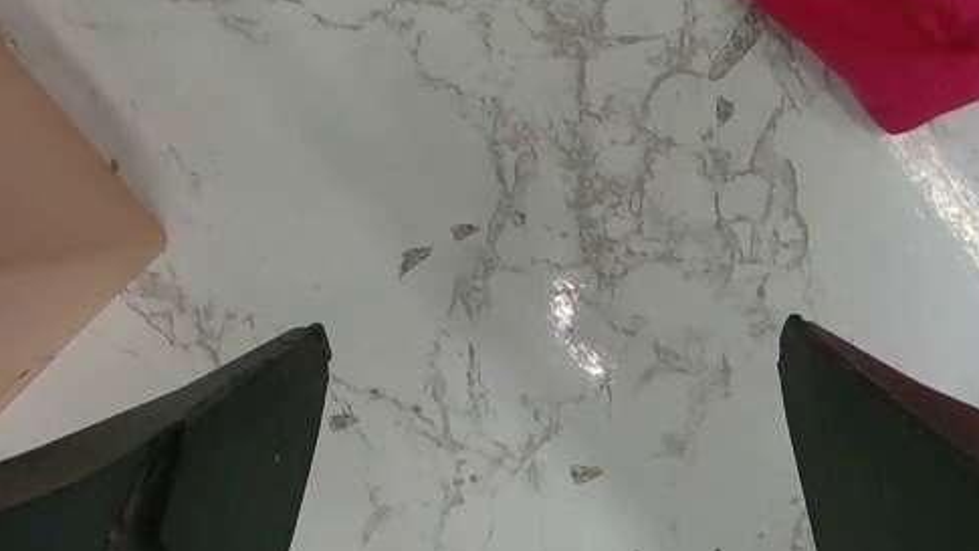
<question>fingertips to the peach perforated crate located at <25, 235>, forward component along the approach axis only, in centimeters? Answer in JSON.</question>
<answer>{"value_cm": 5.8}</answer>
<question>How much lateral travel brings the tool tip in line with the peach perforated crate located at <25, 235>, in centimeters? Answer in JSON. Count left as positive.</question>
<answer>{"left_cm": 14.5}</answer>
